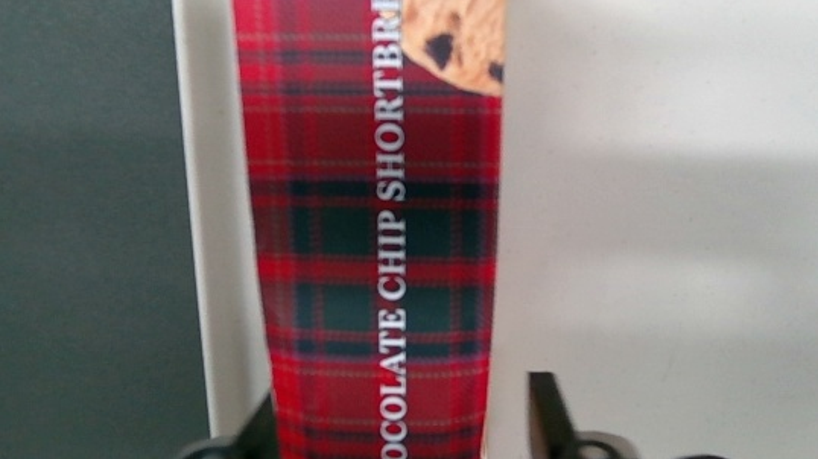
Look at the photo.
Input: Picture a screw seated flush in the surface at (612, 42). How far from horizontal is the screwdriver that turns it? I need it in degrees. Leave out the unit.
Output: 89
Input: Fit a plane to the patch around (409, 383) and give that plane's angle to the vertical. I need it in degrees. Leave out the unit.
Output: 88
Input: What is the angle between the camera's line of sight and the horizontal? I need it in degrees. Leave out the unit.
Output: 71
